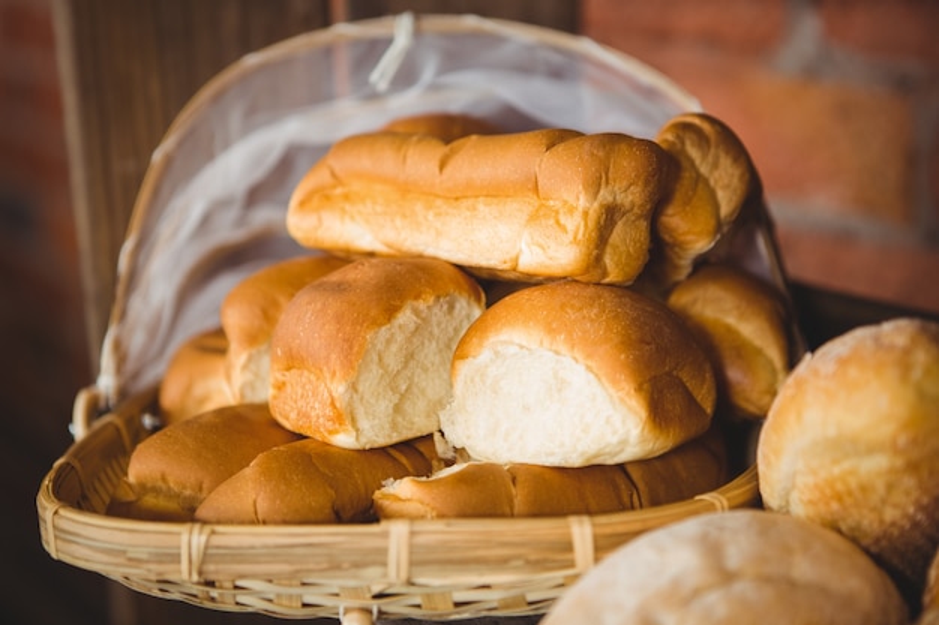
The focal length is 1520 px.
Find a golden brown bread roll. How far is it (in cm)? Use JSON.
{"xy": [488, 201], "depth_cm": 69.4}
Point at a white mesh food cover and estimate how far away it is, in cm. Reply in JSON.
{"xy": [303, 117], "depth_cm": 83.9}
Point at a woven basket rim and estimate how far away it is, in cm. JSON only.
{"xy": [336, 547], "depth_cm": 59.4}
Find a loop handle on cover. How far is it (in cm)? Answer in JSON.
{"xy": [393, 53], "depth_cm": 83.1}
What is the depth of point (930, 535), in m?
0.575
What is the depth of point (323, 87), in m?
0.858
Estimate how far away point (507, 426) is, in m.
0.651
